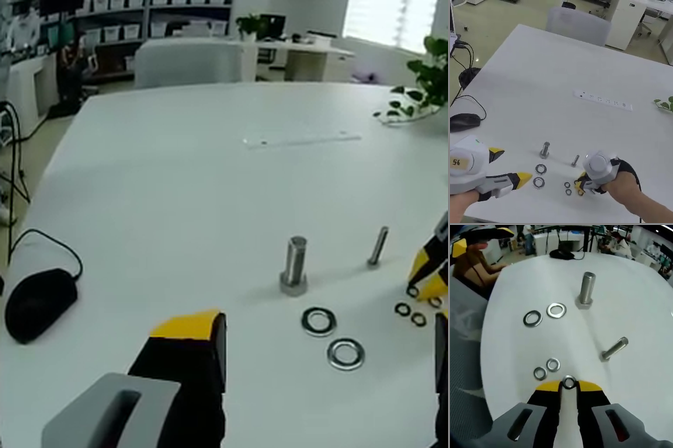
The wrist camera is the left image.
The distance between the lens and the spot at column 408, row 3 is 87 inches.
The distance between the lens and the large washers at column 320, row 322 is 11 inches.
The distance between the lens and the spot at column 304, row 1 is 165 inches.
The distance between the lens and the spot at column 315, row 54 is 110 inches.
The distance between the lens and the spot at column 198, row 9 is 155 inches.
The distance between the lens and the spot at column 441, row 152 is 24 inches.
